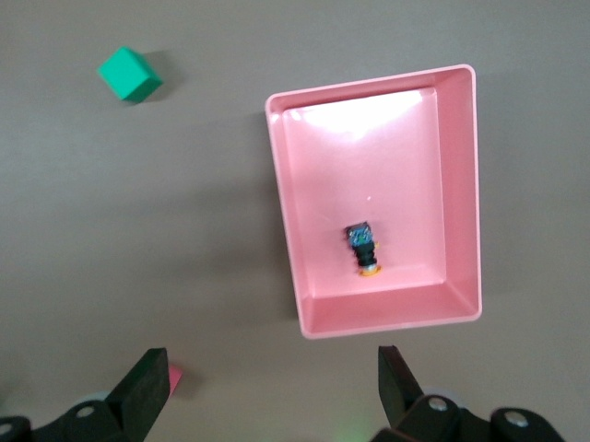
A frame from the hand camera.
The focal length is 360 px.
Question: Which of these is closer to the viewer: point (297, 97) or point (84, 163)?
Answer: Point (297, 97)

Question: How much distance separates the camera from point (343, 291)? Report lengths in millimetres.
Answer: 576 mm

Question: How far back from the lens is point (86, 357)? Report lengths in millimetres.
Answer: 629 mm

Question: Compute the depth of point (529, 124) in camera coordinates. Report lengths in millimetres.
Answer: 499 mm

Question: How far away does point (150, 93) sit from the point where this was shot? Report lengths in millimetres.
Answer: 510 mm

